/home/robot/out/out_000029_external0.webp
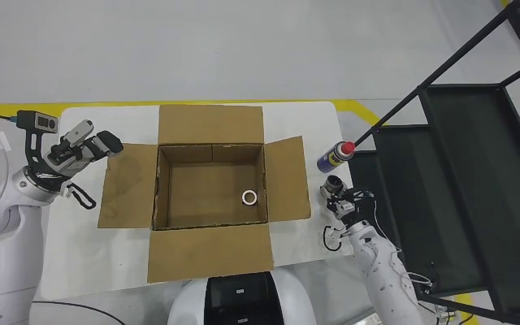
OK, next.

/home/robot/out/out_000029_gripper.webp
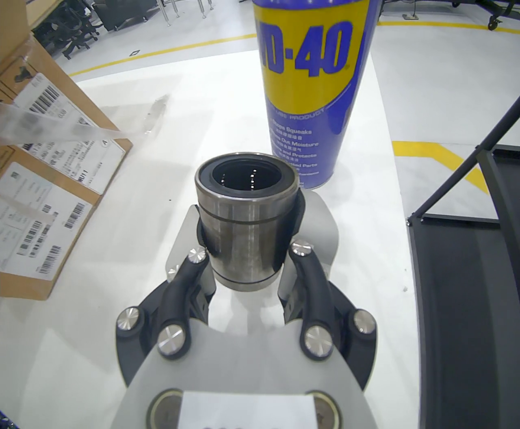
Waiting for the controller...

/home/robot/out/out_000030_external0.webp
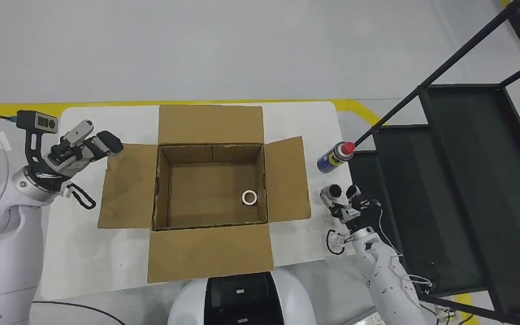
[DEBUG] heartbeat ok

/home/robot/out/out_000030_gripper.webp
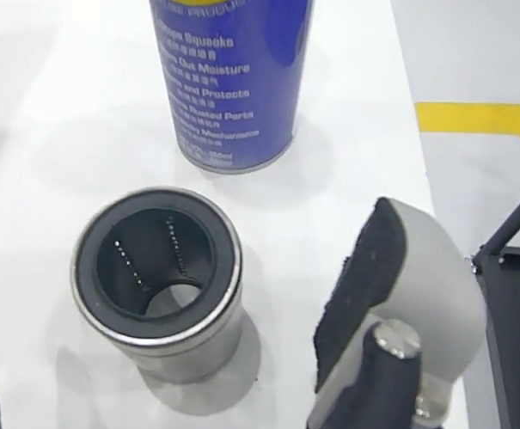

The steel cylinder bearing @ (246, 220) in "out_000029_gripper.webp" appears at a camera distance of 9cm.
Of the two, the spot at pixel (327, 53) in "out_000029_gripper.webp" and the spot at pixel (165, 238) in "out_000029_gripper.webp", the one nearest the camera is the spot at pixel (327, 53) in "out_000029_gripper.webp".
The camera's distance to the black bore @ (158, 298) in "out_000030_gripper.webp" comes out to 17cm.
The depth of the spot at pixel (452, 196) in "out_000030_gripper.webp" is 96cm.
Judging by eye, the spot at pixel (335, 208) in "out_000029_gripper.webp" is 19cm from the camera.
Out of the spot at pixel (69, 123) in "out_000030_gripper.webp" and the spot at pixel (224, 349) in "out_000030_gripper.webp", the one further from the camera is the spot at pixel (69, 123) in "out_000030_gripper.webp".
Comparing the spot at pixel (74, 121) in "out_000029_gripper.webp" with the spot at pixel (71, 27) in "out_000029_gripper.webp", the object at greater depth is the spot at pixel (71, 27) in "out_000029_gripper.webp".
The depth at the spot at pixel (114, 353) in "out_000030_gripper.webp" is 17cm.
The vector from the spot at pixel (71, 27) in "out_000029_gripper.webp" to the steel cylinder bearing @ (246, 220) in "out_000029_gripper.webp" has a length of 519cm.
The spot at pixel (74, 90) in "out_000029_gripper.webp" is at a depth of 20cm.
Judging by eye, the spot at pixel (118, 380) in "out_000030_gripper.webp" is 16cm from the camera.
